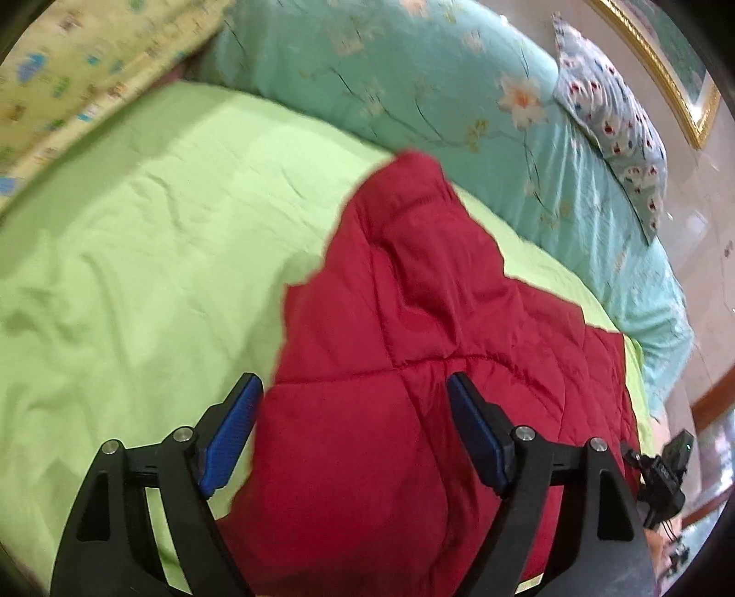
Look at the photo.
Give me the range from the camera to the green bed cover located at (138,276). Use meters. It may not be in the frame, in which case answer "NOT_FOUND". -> 0.177 m
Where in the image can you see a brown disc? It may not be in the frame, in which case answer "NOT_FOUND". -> NOT_FOUND
